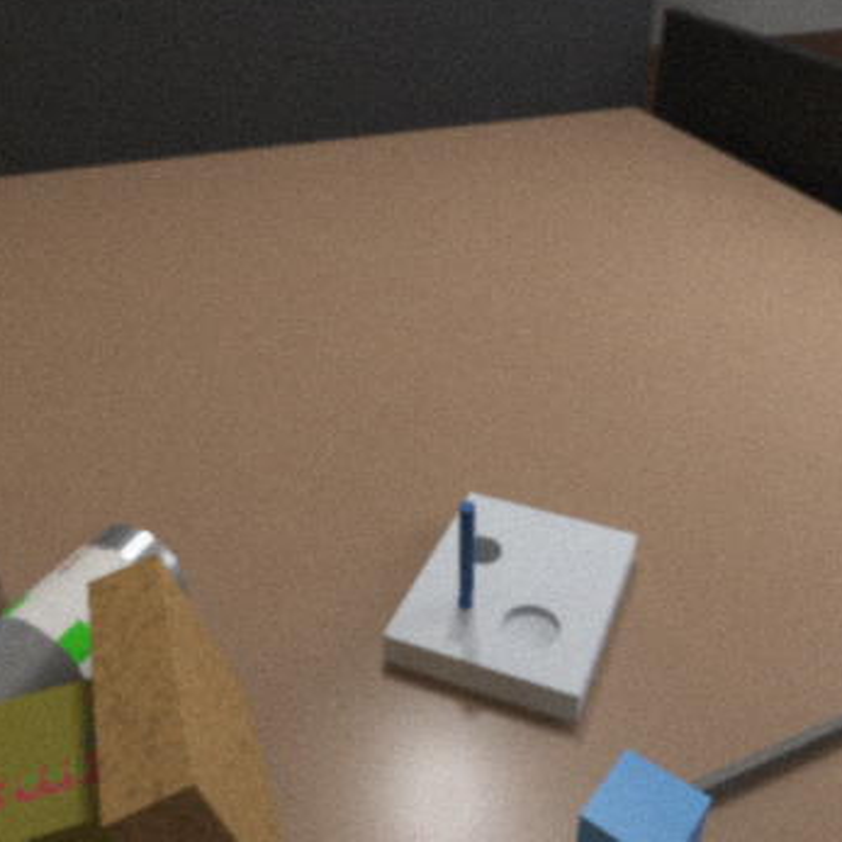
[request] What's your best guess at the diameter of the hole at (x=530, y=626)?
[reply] 26 millimetres
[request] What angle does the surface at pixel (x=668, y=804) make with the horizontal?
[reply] 0 degrees
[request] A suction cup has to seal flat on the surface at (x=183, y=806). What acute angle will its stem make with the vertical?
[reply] 90 degrees
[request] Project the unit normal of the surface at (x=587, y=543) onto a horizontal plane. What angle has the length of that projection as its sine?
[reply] 0 degrees
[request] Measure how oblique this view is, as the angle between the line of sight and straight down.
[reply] 56 degrees
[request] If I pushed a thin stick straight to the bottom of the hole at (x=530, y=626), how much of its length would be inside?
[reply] 4 millimetres
